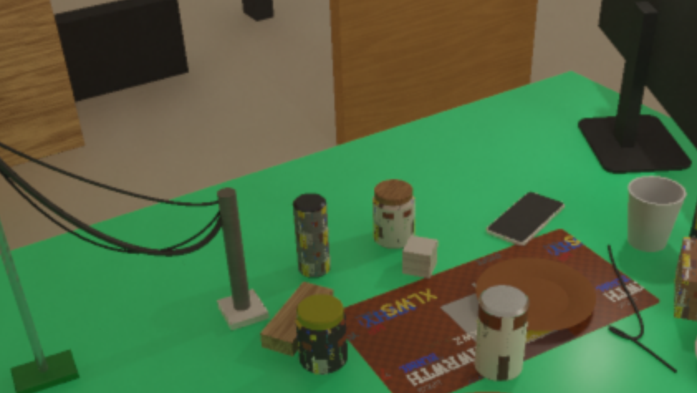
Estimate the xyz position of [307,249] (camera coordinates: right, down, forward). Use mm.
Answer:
(-65, 84, 1348)

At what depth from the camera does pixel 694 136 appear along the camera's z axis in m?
1.417

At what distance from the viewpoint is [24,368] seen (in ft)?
3.936

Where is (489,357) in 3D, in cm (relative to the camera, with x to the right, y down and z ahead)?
(19.0, 21.6, 114.4)

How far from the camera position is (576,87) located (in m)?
1.951

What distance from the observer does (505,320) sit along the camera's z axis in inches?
43.43

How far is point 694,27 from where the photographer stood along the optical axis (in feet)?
4.605

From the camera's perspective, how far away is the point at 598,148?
168.9 centimetres

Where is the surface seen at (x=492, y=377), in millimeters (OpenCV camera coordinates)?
(197, 247, 1159)

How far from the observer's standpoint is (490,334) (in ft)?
3.683

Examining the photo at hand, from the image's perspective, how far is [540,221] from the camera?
4.861ft

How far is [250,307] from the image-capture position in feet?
4.262
